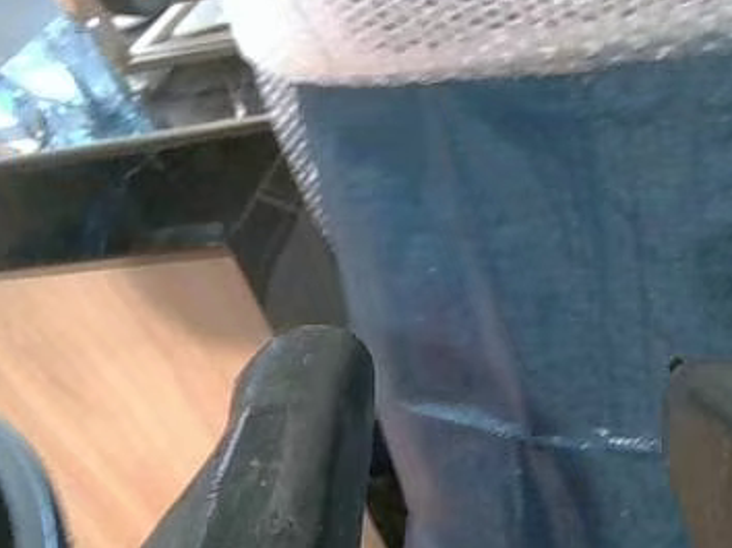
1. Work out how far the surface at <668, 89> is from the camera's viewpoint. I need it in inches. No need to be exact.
The camera is 12 inches from the surface at <668, 89>.
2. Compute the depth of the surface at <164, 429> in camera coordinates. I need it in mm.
Approximately 765 millimetres.
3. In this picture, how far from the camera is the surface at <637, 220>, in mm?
Its depth is about 340 millimetres.
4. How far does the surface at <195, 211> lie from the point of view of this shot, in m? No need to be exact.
0.58 metres or so.
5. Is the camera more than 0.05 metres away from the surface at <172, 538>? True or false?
True.
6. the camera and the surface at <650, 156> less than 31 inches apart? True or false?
True.
